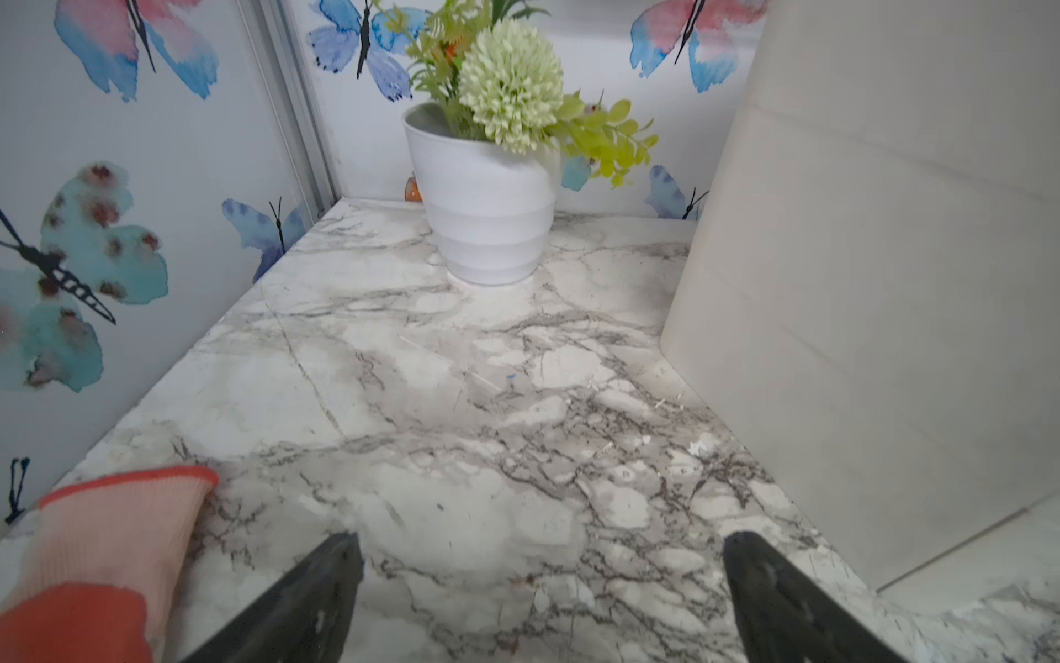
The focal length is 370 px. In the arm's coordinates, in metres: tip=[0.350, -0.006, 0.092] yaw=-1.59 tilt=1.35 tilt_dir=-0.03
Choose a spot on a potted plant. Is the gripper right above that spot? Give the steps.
Potted plant: pixel (498, 120)
Where the gripper would land: (525, 648)
Gap right in the image ≈ -0.024 m
Gap up in the image ≈ 0.198 m
Image right, in the arm's axes = (cos(yaw), sin(yaw)) = (cos(-1.59), sin(-1.59)) = (-0.019, -1.000)
Image up, in the arm's axes = (-sin(yaw), cos(yaw)) = (1.000, -0.019)
Move = gap right * image right + gap up * image up = -0.024 * (-0.019, -1.000) + 0.198 * (1.000, -0.019) = (0.198, 0.020) m
New position = tip + move = (0.350, -0.006) + (0.198, 0.020) = (0.548, 0.014) m
Distance to move = sqrt(0.198^2 + 0.020^2) = 0.199 m
Lined up (within 0.02 m)? 0.199 >= 0.02, so no
